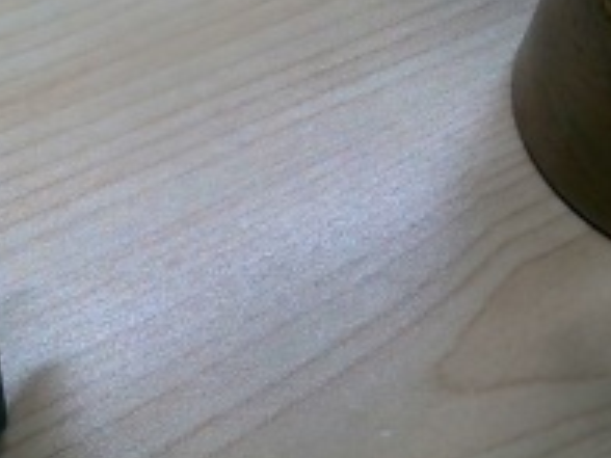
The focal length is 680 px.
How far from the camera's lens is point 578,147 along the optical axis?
10.9 centimetres

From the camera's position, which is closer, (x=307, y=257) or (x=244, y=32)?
(x=307, y=257)

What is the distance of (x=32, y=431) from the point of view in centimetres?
9.3

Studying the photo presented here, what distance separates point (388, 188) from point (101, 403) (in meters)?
0.058

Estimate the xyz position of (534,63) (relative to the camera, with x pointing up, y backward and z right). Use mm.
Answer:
(27, -116, 38)

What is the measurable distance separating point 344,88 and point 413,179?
0.074 feet

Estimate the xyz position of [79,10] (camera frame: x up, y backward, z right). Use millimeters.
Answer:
(43, -133, -45)

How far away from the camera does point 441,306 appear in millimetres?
107

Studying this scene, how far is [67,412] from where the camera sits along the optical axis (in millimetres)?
95

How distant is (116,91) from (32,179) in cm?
2.3

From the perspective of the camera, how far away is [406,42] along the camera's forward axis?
0.133 m

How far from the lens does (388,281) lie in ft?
0.354

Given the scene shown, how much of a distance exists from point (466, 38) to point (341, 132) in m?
0.034

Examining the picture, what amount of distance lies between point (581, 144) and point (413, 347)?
0.041 meters

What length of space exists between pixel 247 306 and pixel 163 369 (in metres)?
0.016

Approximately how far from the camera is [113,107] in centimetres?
12.2

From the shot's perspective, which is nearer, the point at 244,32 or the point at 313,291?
the point at 313,291

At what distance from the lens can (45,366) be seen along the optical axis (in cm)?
9.8

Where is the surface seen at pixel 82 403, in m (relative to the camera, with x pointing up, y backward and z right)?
(-0.025, -0.096, -0.033)

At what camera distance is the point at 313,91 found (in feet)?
0.413

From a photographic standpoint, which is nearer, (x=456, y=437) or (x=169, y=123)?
(x=456, y=437)
